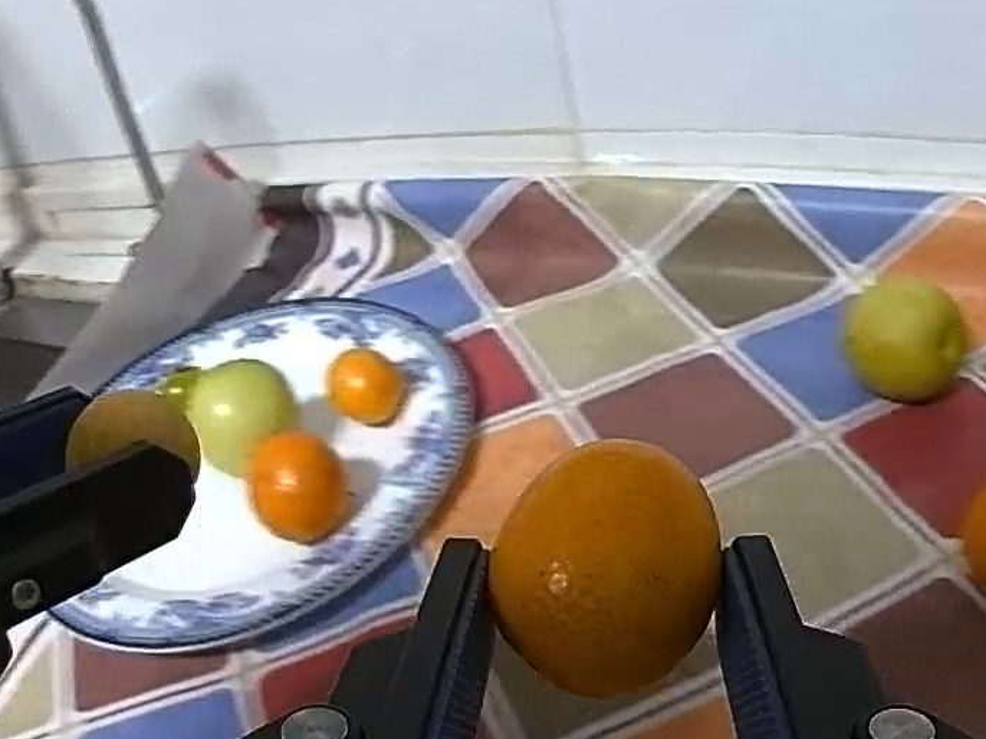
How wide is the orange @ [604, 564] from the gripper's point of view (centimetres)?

approx. 3.3cm

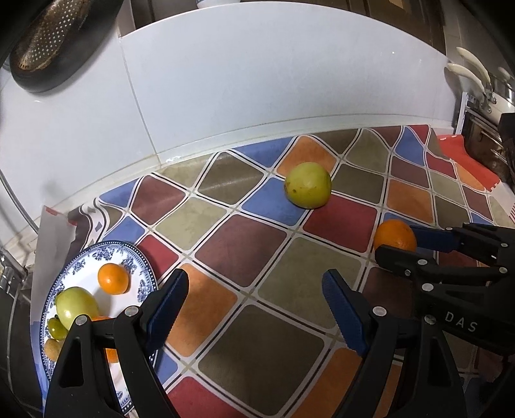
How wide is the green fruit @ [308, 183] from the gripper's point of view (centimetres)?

approx. 4.7cm

